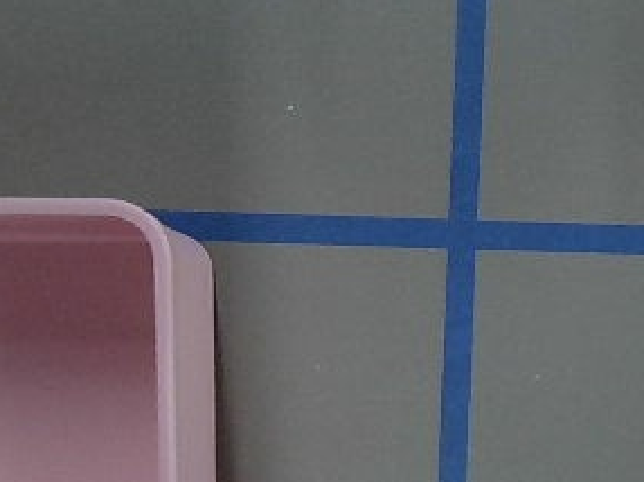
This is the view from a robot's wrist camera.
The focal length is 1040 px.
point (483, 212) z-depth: 0.36 meters.
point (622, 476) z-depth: 0.36 meters.
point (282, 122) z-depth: 0.36 meters.
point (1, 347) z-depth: 0.37 meters.
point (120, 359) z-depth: 0.37 meters.
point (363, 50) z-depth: 0.36 meters.
